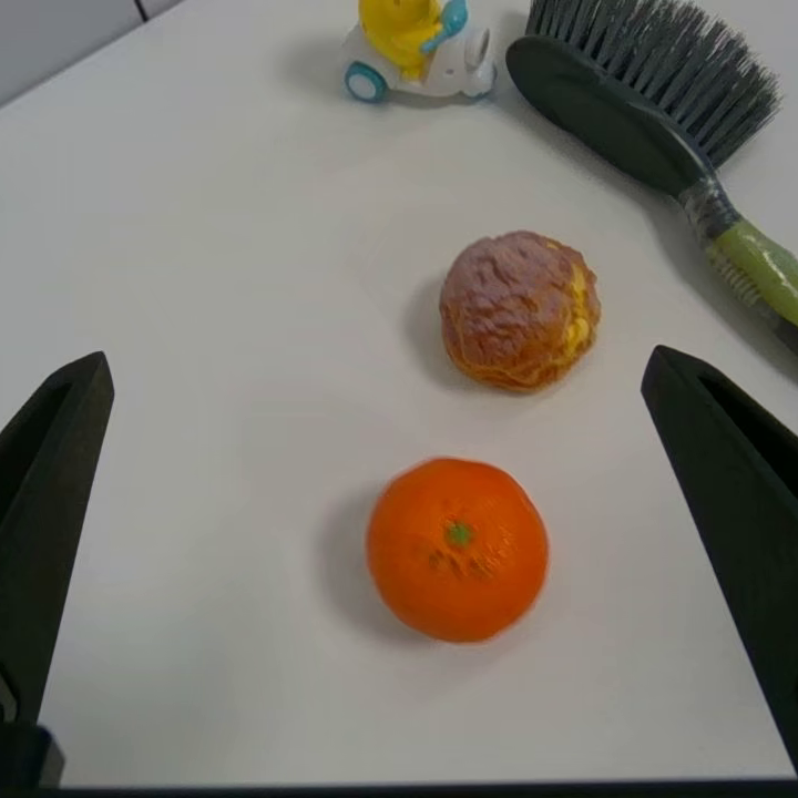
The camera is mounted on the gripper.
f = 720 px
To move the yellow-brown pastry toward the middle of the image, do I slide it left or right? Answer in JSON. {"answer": "left"}
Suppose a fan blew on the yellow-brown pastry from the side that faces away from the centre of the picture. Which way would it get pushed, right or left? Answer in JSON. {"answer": "left"}
